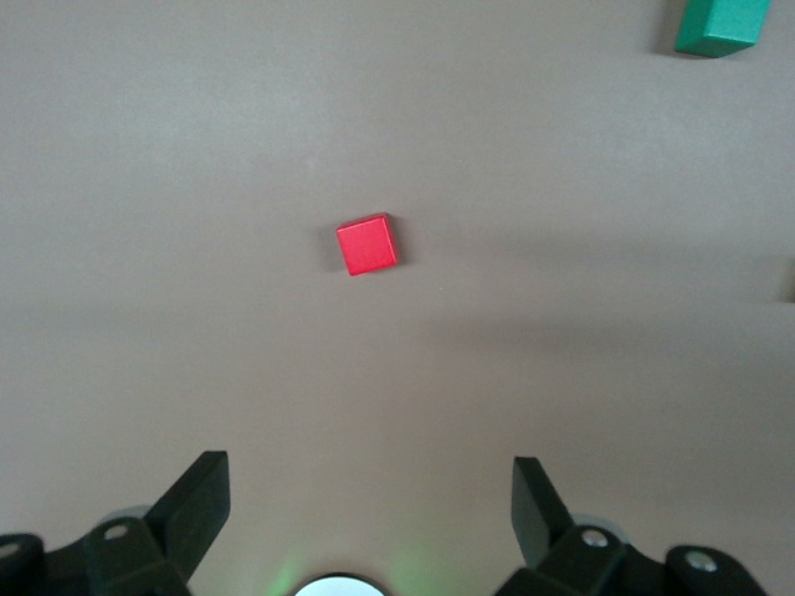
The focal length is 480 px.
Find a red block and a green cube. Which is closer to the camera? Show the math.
Red block: pixel (368, 243), depth ≈ 47.3 cm
Green cube: pixel (722, 25), depth ≈ 42.4 cm
Depths: 42.4 < 47.3
Answer: green cube
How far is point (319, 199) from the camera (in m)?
0.51
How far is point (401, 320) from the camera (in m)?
0.55
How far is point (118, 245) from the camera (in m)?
0.53
